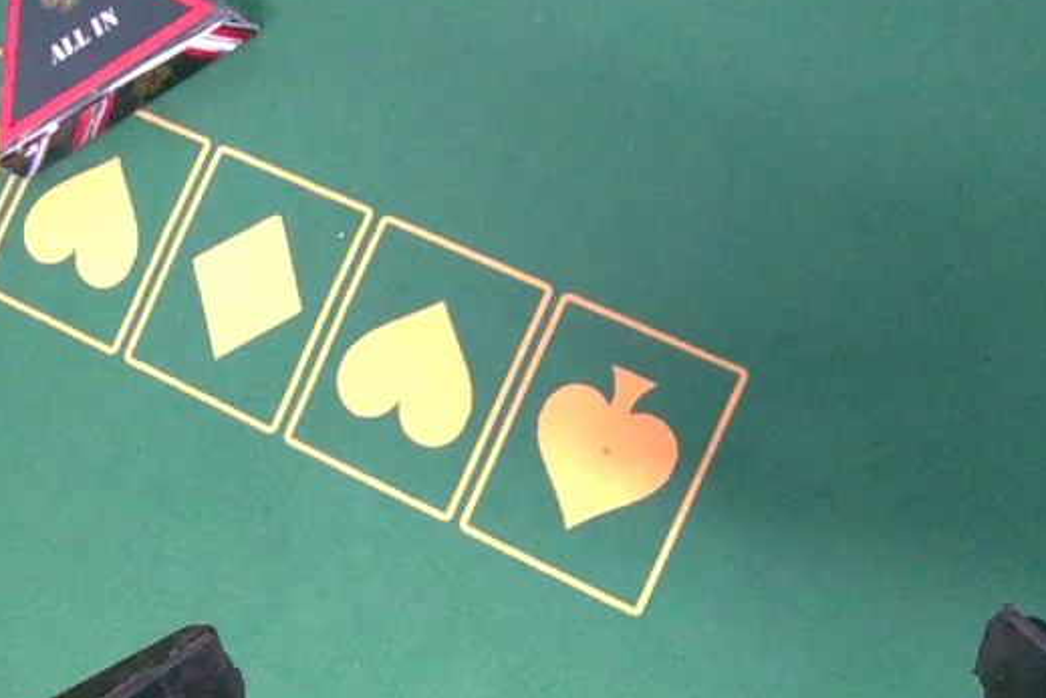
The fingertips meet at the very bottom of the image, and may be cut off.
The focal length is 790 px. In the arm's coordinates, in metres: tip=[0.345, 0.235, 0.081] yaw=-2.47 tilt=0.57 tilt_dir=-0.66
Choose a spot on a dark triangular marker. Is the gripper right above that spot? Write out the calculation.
Dark triangular marker: pixel (105, 31)
Spot straight below the gripper: (660, 587)
Offset right in the image ≈ -0.123 m
Offset up in the image ≈ 0.125 m
Image right, in the arm's axes = (cos(yaw), sin(yaw)) = (cos(-2.47), sin(-2.47)) = (-0.783, -0.622)
Image up, in the arm's axes = (-sin(yaw), cos(yaw)) = (0.622, -0.783)
Move = offset right · image right + offset up · image up = -0.123 · (-0.783, -0.622) + 0.125 · (0.622, -0.783) = (0.174, -0.021) m
Target = tip + move = (0.345, 0.235) + (0.174, -0.021) = (0.519, 0.214) m
Length of the move = √(0.174² + (-0.021)²) = 0.175 m
Lined up (within 0.02 m)? 0.175 ≥ 0.02, so no
